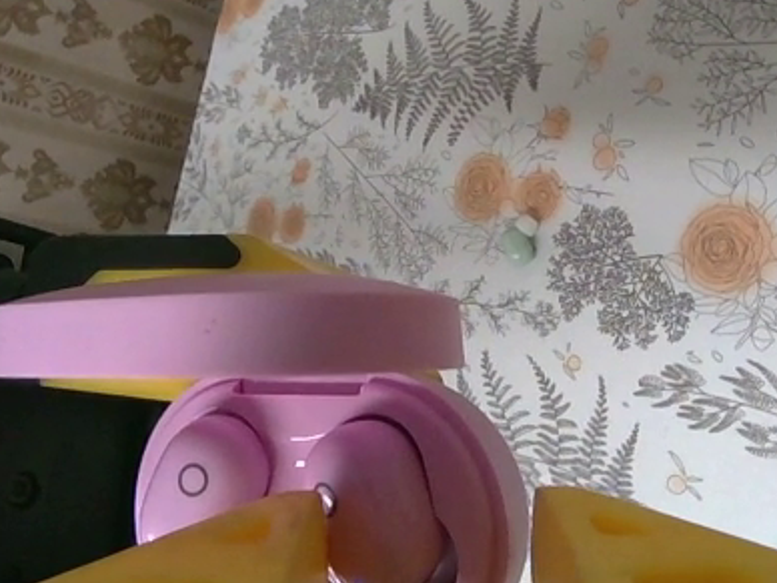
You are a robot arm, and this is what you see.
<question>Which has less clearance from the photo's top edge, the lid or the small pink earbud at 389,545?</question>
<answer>The lid</answer>
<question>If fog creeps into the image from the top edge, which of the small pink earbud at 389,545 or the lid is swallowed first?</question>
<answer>The lid</answer>
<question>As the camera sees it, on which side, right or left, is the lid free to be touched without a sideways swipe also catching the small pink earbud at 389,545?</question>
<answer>Left</answer>
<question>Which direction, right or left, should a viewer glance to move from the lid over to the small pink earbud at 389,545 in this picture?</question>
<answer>Right</answer>
